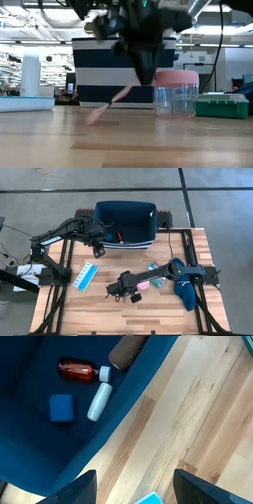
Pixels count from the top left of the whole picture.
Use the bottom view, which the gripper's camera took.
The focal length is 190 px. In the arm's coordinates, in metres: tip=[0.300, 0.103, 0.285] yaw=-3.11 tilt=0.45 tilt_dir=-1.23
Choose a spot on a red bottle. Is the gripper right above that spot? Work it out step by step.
Red bottle: at (78, 370)
Where the gripper would land: (146, 464)
Offset right in the image ≈ -0.133 m
Offset up in the image ≈ 0.193 m
Image right, in the arm's axes = (cos(yaw), sin(yaw)) = (cos(-3.11), sin(-3.11)) = (-1.000, -0.032)
Image up, in the arm's axes = (-sin(yaw), cos(yaw)) = (0.032, -1.000)
Move = offset right × image right + offset up × image up = -0.133 × (-1.000, -0.032) + 0.193 × (0.032, -1.000) = (0.139, -0.189) m
Target = tip + move = (0.300, 0.103) + (0.139, -0.189) = (0.439, -0.086) m
Length of the move = √(0.139² + (-0.189)²) = 0.235 m
Lined up (within 0.02 m)? 0.235 ≥ 0.02, so no
